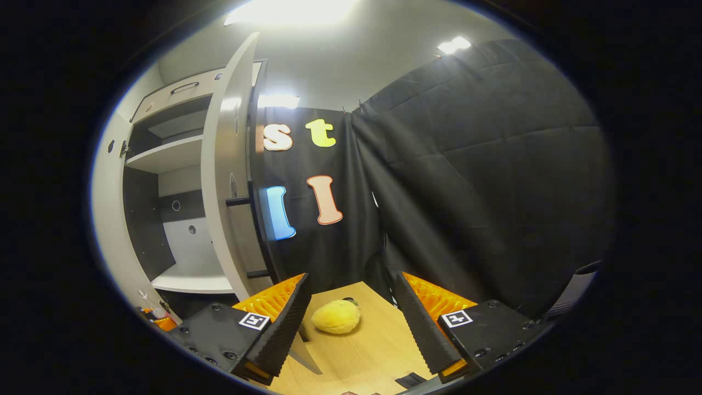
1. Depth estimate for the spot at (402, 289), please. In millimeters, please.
121 millimeters.
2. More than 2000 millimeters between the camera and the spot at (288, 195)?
No.
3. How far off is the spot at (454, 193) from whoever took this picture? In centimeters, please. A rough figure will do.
61 centimeters.
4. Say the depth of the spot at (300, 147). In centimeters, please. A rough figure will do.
99 centimeters.
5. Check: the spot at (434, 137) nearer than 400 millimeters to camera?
No.
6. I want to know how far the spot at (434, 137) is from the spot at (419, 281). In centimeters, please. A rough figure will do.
73 centimeters.
